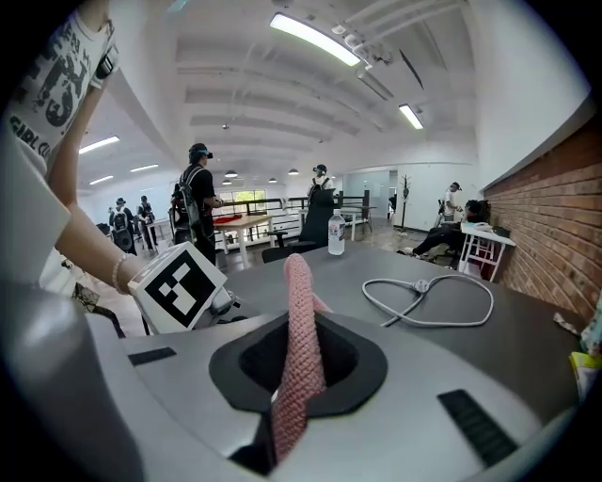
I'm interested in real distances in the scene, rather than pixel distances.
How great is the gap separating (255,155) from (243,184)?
1279 mm

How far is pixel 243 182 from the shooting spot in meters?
5.210

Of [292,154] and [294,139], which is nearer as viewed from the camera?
[294,139]

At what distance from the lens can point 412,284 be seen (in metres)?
0.347

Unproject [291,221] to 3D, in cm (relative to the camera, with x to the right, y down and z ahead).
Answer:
(-29.6, -41.5, 338.7)

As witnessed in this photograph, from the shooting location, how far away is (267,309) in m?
0.321

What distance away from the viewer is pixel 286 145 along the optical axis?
477.1cm

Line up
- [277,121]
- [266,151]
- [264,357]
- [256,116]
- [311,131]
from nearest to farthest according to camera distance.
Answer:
[264,357], [256,116], [277,121], [311,131], [266,151]

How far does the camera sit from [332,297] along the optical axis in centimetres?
36.1

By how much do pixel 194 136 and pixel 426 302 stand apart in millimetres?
5644

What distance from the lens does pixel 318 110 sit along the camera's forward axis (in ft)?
10.674

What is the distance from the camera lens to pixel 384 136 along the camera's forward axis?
12.735 ft

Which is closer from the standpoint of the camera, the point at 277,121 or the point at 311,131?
the point at 277,121

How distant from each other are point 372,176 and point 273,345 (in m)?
6.067

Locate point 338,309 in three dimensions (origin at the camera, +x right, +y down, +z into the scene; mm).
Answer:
(84, 169, 315)

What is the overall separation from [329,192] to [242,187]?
16.067 feet

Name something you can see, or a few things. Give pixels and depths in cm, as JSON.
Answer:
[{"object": "pink cloth", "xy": [299, 310], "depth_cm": 8.7}]

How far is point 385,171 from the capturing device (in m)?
4.596
